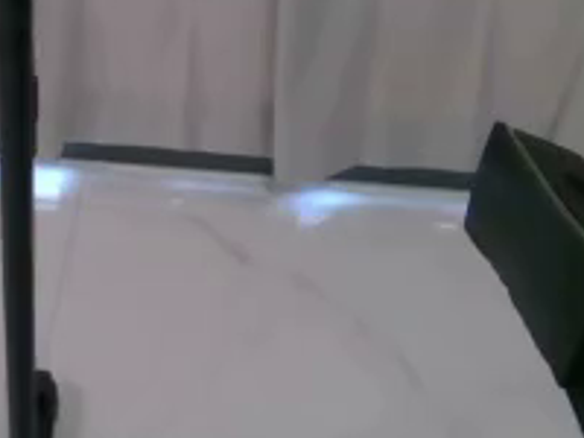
| measured depth of the point at 456,363 | 1.25 meters |
| the point at 208,401 distance from viewpoint | 1.12 meters |
| far object the point at 217,421 vs the point at 281,308 | the point at 281,308 |
| lens-to-point at 246,319 distance | 1.25 meters |
| the point at 489,299 camera range | 1.35 meters |
